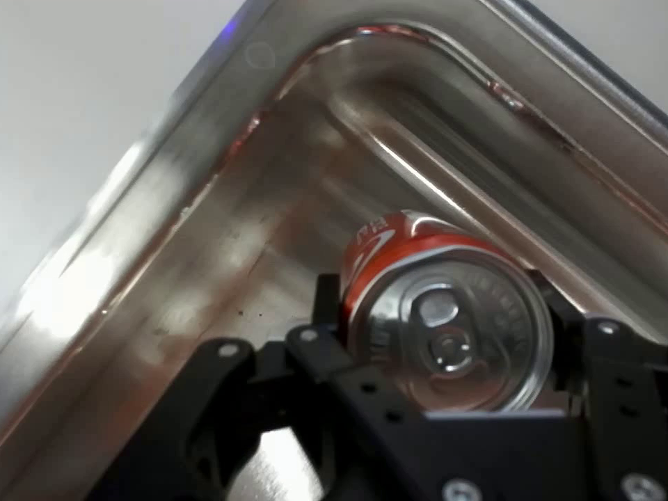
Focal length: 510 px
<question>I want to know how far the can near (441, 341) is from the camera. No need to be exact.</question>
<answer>14 cm.</answer>
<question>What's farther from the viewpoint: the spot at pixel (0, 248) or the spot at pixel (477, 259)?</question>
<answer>The spot at pixel (0, 248).</answer>
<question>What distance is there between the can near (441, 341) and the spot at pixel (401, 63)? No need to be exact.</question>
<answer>13 cm.</answer>
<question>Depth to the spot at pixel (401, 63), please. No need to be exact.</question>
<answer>22 cm.</answer>
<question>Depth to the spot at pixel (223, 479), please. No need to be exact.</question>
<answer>11 cm.</answer>
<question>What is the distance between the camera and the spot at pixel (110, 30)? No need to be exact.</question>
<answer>22 cm.</answer>
